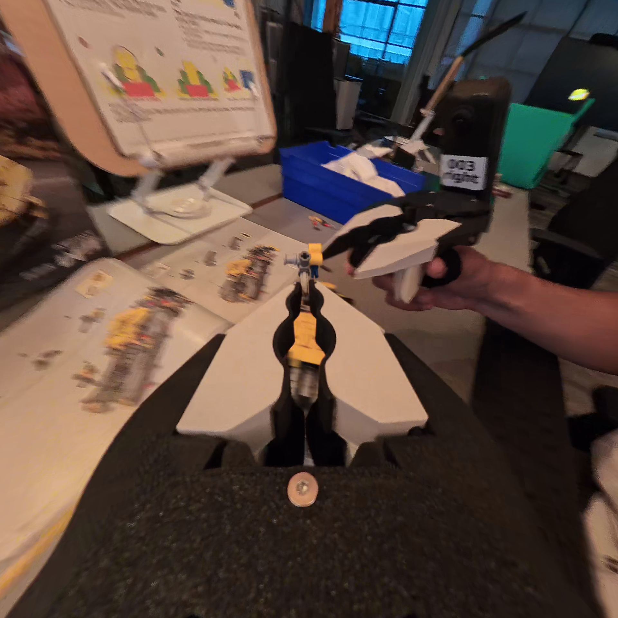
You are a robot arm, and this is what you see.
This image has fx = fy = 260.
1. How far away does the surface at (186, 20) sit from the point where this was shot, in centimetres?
Its depth is about 34.6 centimetres.
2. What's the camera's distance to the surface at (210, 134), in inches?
Close to 15.7 inches.
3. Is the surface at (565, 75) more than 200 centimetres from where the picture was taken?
Yes
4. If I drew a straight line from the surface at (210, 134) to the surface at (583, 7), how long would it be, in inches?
Close to 290.8 inches.
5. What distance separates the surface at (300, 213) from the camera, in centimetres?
The depth is 59.8 centimetres.
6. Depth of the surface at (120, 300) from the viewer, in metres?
Roughly 0.289 metres from the viewpoint.
